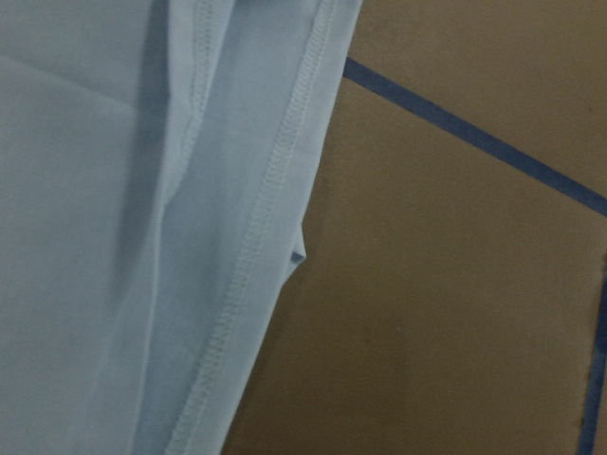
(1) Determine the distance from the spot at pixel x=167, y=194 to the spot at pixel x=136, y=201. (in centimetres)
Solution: 1.1
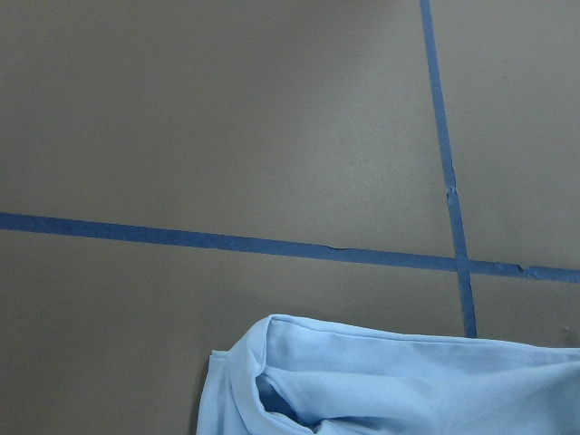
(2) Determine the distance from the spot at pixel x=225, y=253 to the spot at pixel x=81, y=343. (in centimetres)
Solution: 9.5
